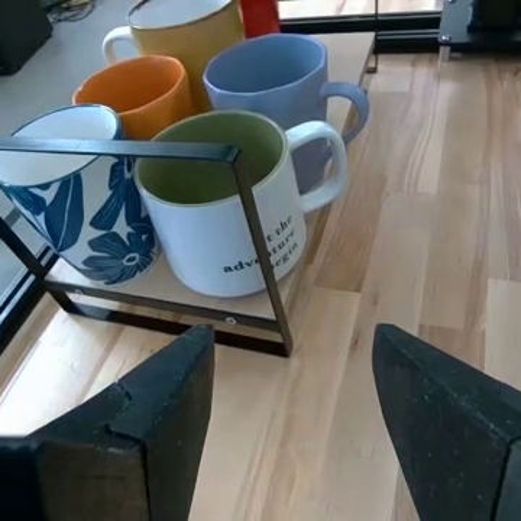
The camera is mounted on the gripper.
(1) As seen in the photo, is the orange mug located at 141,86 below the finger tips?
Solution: no
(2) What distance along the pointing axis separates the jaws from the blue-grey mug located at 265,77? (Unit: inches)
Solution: approx. 11.6 in
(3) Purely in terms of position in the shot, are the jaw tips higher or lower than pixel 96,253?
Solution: lower
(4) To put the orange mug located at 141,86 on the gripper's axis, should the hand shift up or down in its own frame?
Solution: up
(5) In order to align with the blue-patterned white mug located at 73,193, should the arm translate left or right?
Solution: left
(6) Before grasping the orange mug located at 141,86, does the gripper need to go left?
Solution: yes
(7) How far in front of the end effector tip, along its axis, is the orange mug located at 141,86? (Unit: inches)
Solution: approx. 12.0 in
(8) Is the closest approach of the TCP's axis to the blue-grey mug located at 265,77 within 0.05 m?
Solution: no
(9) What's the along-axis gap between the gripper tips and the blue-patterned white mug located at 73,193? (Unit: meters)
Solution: approx. 0.174 m
